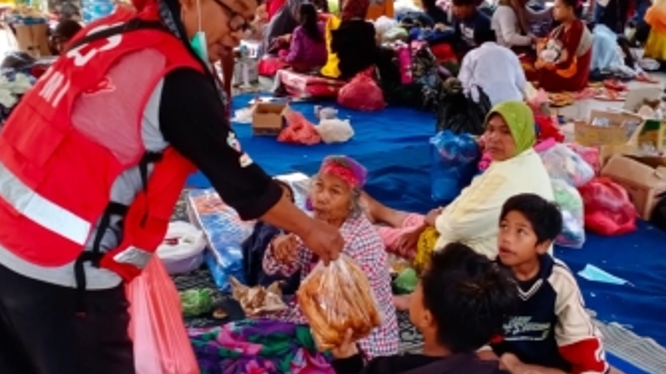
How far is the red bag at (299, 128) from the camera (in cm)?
624.6
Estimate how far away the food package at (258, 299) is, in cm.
347.1
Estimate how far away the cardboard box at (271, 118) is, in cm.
641.8
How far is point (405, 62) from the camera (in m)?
7.574
